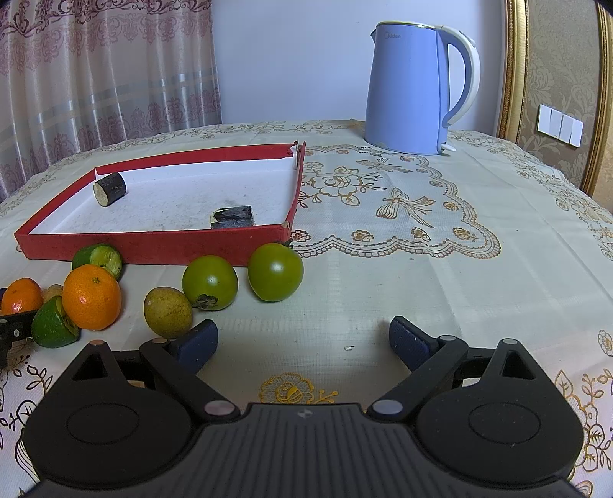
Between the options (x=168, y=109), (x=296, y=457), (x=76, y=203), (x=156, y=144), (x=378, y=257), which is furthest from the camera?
(x=168, y=109)

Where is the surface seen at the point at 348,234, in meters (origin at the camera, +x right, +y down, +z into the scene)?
(0.037, -0.017, 0.234)

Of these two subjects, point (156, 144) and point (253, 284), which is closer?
point (253, 284)

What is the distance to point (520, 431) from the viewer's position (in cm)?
3.8

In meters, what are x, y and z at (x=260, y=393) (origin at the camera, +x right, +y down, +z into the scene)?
(-0.020, 0.066, 0.124)

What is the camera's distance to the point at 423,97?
14.61 inches

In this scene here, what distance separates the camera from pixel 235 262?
19.6cm

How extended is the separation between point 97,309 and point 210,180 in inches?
8.81

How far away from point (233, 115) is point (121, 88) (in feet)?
1.867

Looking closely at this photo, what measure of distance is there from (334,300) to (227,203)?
16.2 cm

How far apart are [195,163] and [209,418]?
342mm

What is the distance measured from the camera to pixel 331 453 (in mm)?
43

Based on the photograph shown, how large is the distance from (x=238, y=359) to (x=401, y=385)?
98 millimetres

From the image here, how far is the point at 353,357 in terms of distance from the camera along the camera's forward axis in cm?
14.1

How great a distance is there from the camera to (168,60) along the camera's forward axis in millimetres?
929

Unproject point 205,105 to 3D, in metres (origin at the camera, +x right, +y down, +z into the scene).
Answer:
(-0.480, -0.726, 1.203)

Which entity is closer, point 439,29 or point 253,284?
point 253,284

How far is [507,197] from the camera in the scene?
0.301m

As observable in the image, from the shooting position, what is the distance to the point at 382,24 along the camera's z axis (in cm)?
34.0

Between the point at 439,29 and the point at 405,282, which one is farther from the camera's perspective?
the point at 439,29

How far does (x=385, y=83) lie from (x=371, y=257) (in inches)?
13.32

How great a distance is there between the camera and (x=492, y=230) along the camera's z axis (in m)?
0.239

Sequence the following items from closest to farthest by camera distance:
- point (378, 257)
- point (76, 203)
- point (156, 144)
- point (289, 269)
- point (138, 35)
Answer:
point (289, 269)
point (378, 257)
point (76, 203)
point (156, 144)
point (138, 35)
